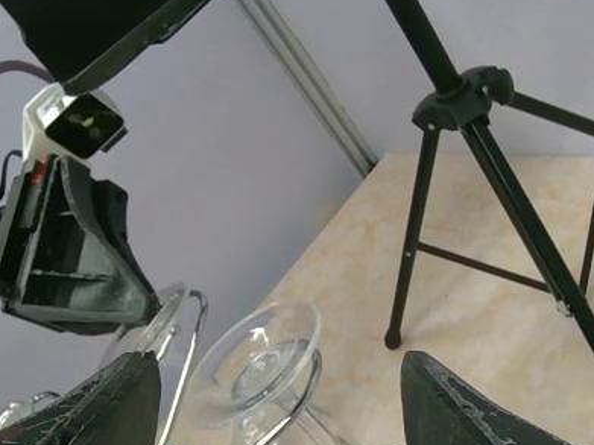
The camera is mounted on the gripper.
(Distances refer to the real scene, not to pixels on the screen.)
From the spot at column 11, row 8 to the spot at column 175, row 100 it is 22.4 inches.
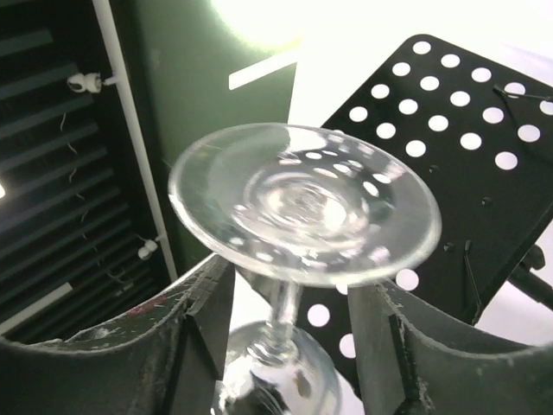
From the spot at column 157, row 97 to the spot at column 128, row 327 it is 66.6 inches.
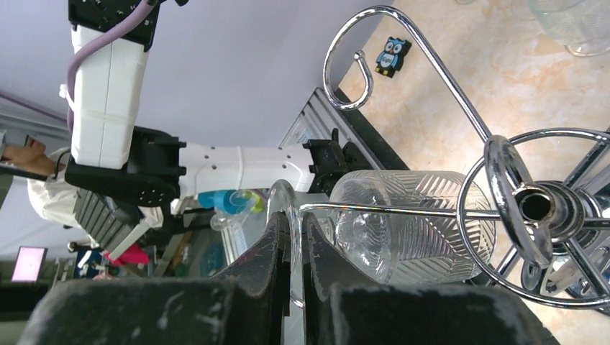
From the spot at column 221, row 215 to the spot at column 186, row 296 it is 38.5 inches.
